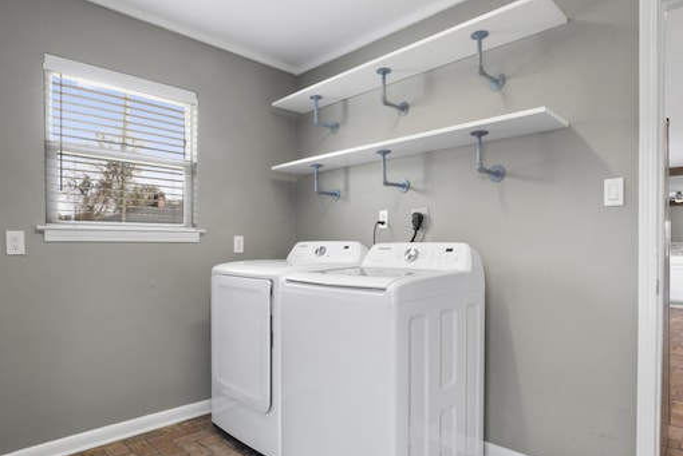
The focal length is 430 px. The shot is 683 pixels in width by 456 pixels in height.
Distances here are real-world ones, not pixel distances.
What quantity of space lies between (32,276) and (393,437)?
72.1 inches

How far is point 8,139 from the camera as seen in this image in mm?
2060

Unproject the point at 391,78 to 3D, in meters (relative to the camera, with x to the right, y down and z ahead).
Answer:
(0.29, -0.84, 2.45)

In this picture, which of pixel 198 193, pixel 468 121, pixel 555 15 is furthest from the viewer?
pixel 198 193

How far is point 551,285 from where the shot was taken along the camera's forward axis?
1.84 metres

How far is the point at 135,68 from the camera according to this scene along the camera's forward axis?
2462mm

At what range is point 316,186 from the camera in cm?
282

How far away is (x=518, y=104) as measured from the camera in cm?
197

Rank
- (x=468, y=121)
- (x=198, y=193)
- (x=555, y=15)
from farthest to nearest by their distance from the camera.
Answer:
(x=198, y=193)
(x=468, y=121)
(x=555, y=15)

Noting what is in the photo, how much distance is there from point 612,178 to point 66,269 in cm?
252

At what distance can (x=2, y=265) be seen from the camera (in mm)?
2031

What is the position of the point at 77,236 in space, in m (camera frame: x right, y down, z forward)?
(-1.32, 0.04, 2.23)

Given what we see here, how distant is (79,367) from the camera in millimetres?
2226

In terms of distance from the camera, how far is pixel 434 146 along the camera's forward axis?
2199 millimetres

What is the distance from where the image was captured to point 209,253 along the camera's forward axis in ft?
8.90

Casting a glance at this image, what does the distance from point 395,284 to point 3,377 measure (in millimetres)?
1864

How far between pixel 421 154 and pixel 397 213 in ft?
1.18

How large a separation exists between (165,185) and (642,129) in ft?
7.86

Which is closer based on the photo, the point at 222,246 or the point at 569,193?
the point at 569,193

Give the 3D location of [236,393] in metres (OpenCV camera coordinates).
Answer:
(-0.53, 0.84, 2.20)

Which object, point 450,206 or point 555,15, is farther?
point 450,206

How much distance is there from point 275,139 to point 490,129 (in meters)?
1.65

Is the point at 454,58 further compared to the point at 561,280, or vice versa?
the point at 454,58
